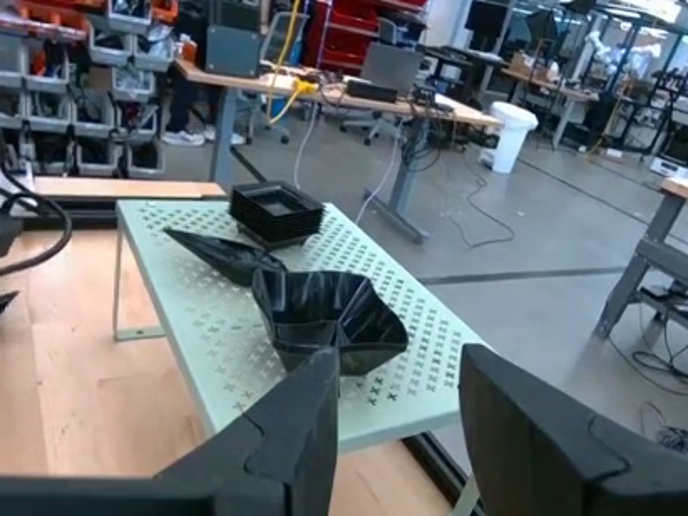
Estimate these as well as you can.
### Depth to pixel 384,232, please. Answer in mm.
I'd say 3236 millimeters.

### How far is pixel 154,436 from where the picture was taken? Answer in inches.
It's 18.0 inches away.

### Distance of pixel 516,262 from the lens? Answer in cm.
330.7 centimeters from the camera.

